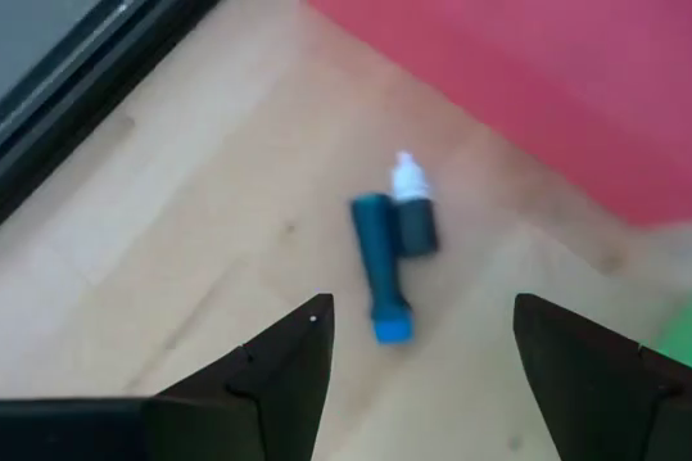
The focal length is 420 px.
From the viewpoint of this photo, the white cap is 0.189 meters away.
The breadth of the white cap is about 0.015 meters.
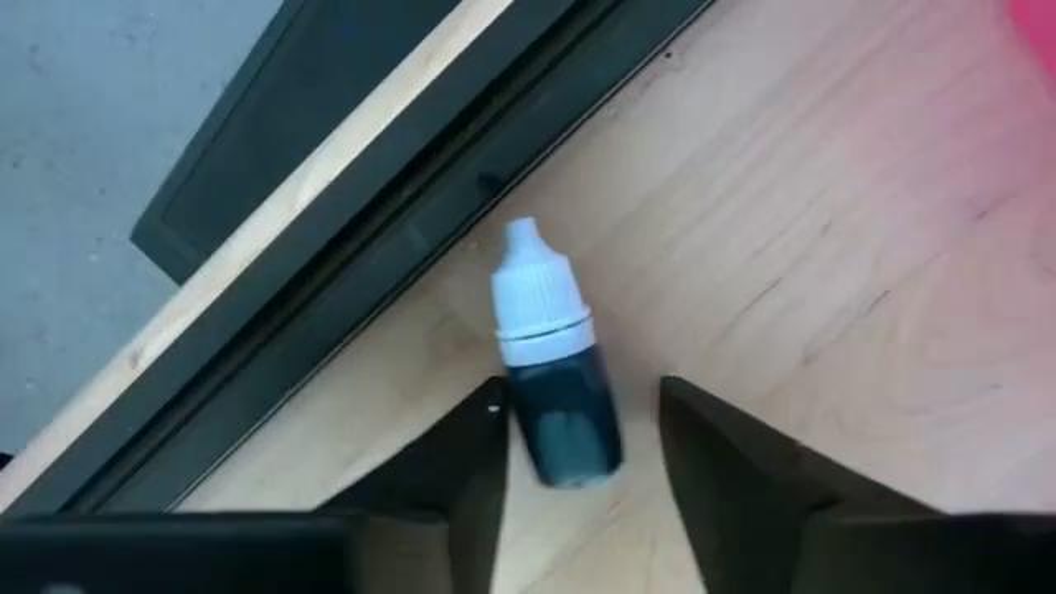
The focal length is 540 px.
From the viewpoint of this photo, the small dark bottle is 0.089 meters away.
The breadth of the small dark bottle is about 0.016 meters.
